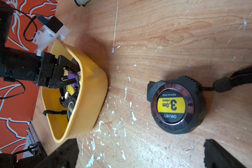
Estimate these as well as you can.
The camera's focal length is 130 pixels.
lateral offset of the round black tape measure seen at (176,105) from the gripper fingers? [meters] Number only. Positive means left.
-0.035
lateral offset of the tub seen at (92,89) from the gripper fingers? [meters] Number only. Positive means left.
0.096
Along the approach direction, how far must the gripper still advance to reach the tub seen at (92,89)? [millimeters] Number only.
141
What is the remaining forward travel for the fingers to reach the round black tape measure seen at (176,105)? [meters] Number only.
0.047
